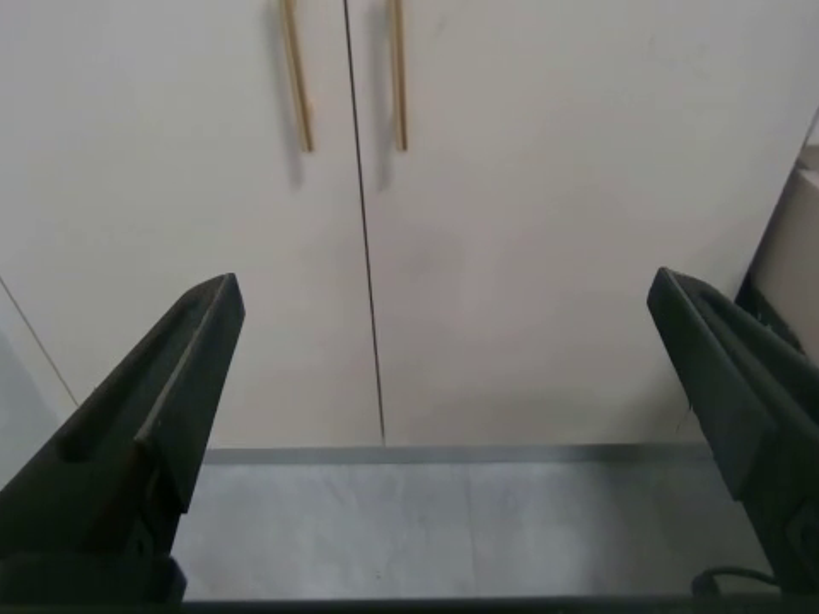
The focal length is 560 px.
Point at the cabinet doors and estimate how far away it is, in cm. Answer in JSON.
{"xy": [548, 256], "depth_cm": 55.4}
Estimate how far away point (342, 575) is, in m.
0.722
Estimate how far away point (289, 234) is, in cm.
53.2
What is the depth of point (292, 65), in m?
0.409
